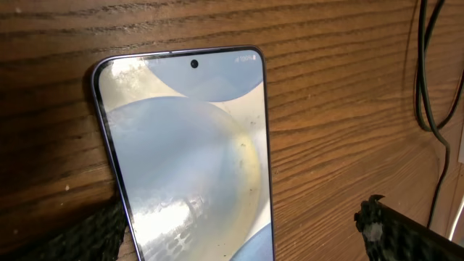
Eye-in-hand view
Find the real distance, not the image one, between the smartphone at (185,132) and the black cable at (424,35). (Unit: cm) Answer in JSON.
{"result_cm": 24.1}
